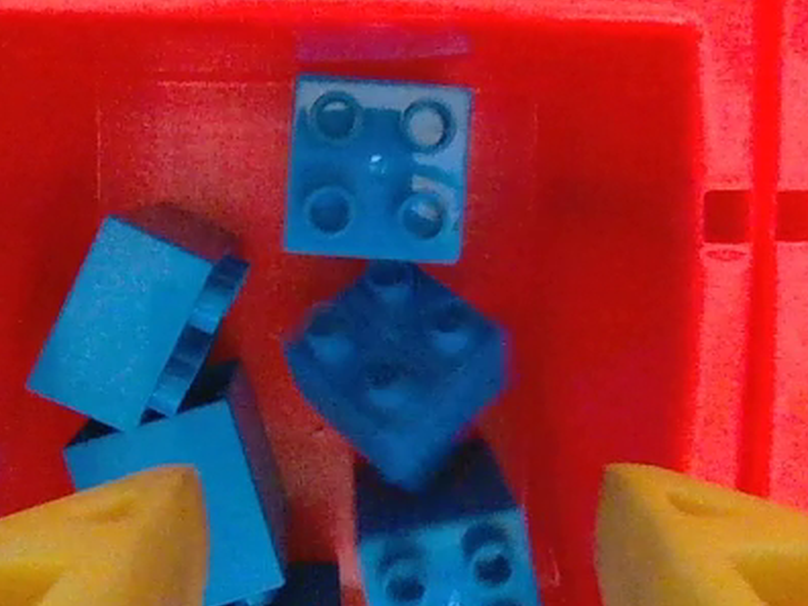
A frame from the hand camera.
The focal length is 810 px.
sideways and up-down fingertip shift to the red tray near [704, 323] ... right 41 millimetres / up 11 millimetres
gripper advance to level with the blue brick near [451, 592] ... 29 millimetres
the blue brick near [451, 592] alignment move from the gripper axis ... right 10 millimetres / down 51 millimetres
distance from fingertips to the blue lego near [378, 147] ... 65 millimetres
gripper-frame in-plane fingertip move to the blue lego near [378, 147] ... left 3 millimetres / up 21 millimetres
